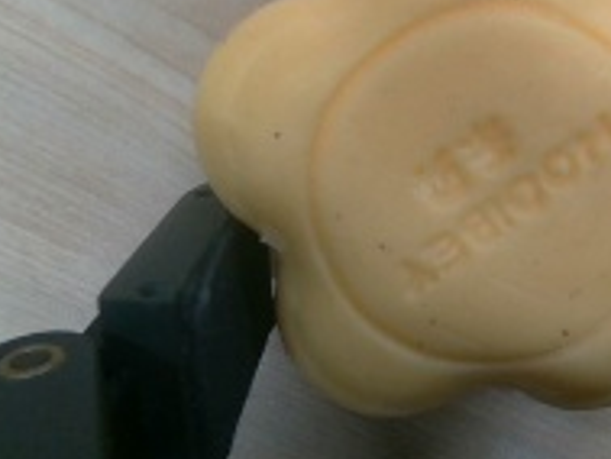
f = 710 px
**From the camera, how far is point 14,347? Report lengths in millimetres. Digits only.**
74

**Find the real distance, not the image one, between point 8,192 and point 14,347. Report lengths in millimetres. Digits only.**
50

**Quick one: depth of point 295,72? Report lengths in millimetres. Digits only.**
70

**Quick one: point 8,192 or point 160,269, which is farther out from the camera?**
point 8,192

